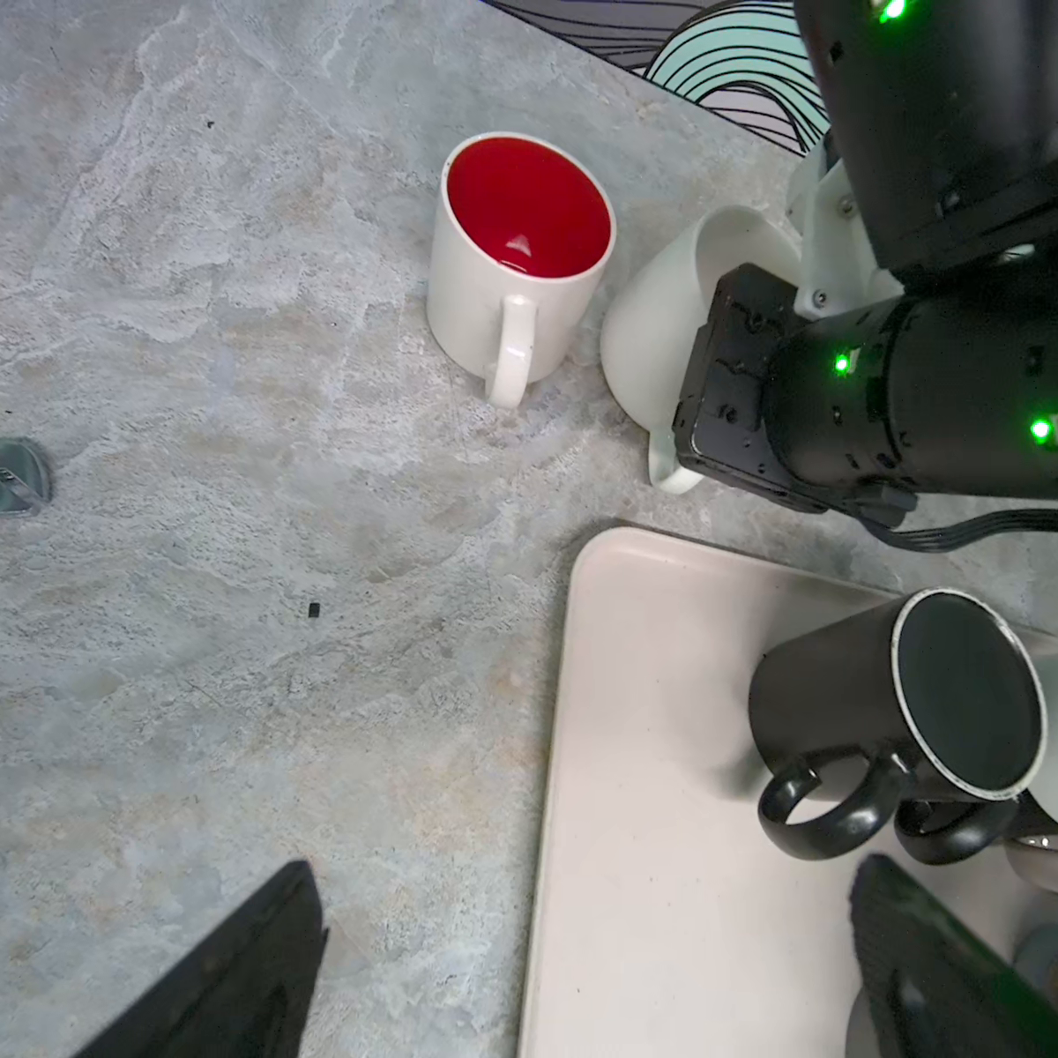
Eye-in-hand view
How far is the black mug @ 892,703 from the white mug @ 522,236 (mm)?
I'd say 280 millimeters.
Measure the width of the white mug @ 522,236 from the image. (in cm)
Close to 7.4 centimeters.
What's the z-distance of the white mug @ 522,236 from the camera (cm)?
32.5 centimeters from the camera.
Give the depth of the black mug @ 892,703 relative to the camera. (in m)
I'd estimate 0.225 meters.
